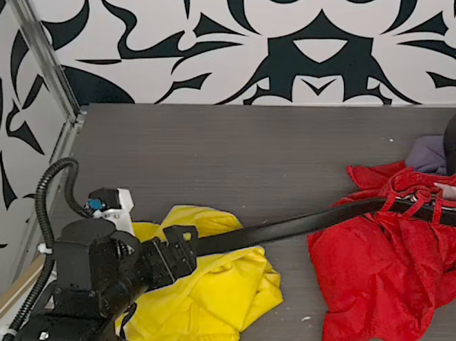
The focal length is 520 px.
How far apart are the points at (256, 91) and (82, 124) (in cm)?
41.0
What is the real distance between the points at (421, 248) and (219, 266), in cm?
33.4
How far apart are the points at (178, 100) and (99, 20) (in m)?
0.259
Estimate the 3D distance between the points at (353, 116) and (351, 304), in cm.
53.3
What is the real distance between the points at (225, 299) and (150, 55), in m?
0.584
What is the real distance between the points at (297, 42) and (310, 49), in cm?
3.6
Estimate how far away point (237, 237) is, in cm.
88.5
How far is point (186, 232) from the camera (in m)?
0.689
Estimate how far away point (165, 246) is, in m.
0.663
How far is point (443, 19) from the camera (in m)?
1.096
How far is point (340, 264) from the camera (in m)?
0.854
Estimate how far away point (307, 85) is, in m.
1.228
